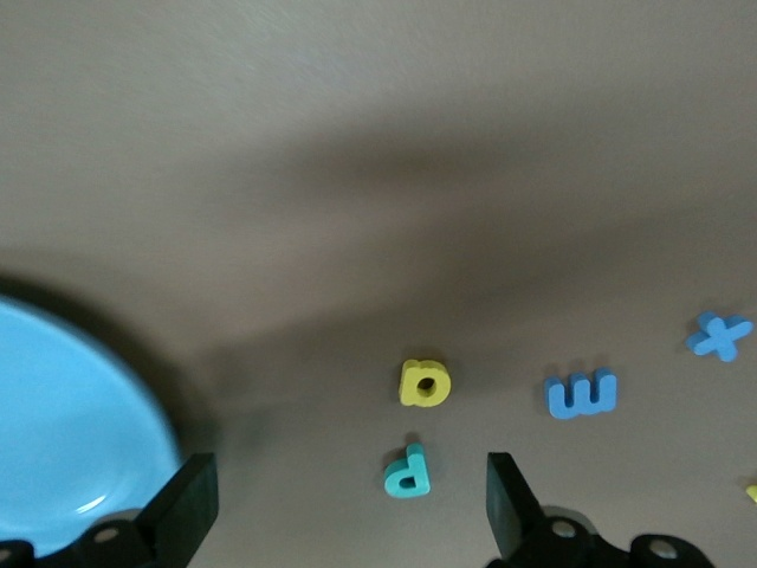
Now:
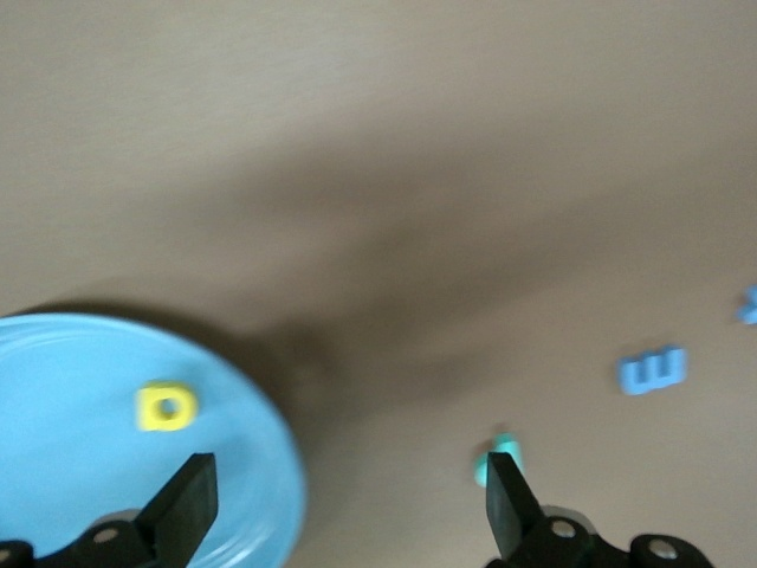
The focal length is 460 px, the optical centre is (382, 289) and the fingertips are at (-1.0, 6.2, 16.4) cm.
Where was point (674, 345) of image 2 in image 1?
[611, 370]
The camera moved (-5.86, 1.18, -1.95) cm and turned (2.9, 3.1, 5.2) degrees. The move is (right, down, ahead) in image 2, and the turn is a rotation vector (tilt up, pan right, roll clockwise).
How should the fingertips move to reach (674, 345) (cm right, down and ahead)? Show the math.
Same point in image 1: (611, 370)
Lens distortion: small
Without the rotation = (611, 370) rotated by (-2.9, -3.1, -5.2) degrees = (590, 372)
Shift in x = 590 - 674 = -84 px
Pixels from centre = 590 - 382 = 208 px
Depth = (focal length * move right - pixels from centre * move ahead) / shift = (460 * (-5.86) - 208 * (-1.95)) / (-84) = (-2695.6 - (-405.6)) / (-84) = -2290 / (-84) = 27.3 cm
Right of the camera ~ 17.5 cm
Down from the camera ~ 3.4 cm
From the fingertips = (right, down, depth) - fingertips = (17.5, 3.4, 27.3) - (-1.0, 6.2, 16.4) = (18.5, -2.8, 10.9) cm
Between the fingers? no
